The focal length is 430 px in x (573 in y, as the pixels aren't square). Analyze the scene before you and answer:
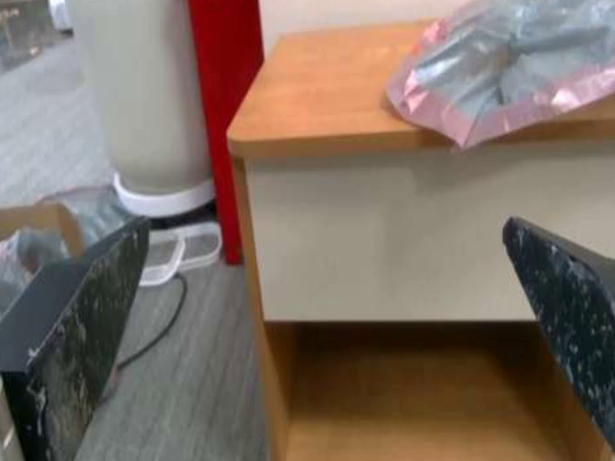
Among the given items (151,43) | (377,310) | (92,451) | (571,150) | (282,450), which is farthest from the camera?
(151,43)

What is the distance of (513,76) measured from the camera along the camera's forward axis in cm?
32.8

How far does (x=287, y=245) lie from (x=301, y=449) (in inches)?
11.17

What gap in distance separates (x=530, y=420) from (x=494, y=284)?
0.918 feet

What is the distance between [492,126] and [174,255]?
0.86 metres

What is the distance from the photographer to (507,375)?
0.66 meters

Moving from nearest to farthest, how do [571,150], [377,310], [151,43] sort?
[571,150] < [377,310] < [151,43]

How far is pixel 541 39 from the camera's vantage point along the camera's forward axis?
1.103 ft

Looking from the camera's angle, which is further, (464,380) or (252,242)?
(464,380)

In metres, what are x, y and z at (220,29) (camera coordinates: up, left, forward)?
(0.294, 0.172, 0.821)

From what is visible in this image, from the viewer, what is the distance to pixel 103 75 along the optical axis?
0.96 m

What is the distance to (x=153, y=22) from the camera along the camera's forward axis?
0.91m

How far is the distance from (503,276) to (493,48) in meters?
0.16

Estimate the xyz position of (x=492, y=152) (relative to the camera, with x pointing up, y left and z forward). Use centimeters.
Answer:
(4.8, -15.2, 35.8)

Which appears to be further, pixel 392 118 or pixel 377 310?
pixel 377 310

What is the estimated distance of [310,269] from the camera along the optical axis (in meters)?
0.42

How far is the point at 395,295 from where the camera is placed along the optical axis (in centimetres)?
42.7

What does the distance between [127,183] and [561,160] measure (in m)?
1.01

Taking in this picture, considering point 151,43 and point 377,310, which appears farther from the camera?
point 151,43

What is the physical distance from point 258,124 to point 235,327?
1.809 feet

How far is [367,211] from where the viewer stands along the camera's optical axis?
39.1cm

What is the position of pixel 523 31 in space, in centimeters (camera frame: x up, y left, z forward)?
(12.3, -17.7, 35.7)

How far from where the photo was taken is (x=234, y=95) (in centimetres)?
86.9
